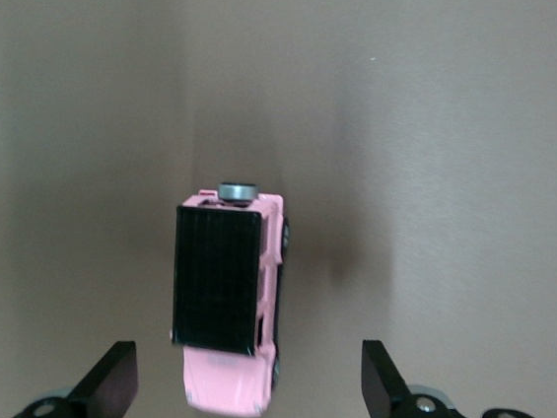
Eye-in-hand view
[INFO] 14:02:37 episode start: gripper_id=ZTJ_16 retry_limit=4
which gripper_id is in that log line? ZTJ_16
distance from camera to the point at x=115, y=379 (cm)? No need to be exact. 13
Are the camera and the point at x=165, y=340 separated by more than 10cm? yes
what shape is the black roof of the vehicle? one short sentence It's roughly rectangular.
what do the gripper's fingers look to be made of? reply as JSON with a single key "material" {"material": "dark plastic or painted metal"}
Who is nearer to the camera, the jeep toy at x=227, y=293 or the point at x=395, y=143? jeep toy at x=227, y=293
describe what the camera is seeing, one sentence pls A pink toy jeep with a black roof sits on a plain greyish surface, with two dark gripper fingers showing at the bottom of the view.
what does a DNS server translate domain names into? IP addresses
